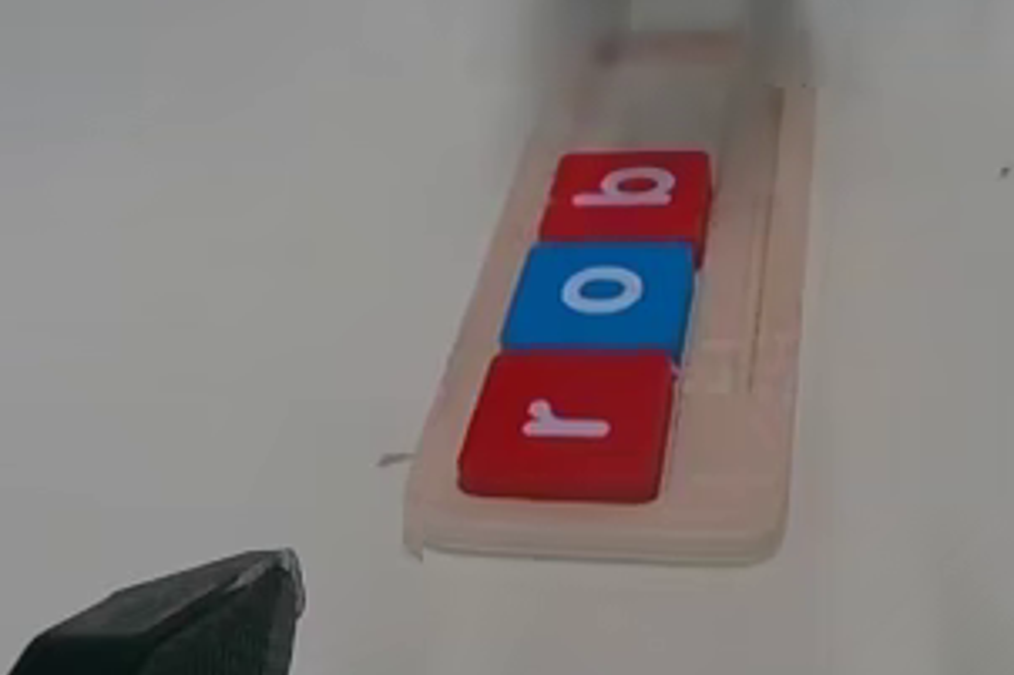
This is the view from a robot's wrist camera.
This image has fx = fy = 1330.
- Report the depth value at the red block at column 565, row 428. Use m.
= 0.209
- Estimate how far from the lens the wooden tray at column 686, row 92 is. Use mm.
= 296
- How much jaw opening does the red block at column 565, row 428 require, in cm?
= 3.1
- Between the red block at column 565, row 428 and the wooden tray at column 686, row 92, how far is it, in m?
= 0.119
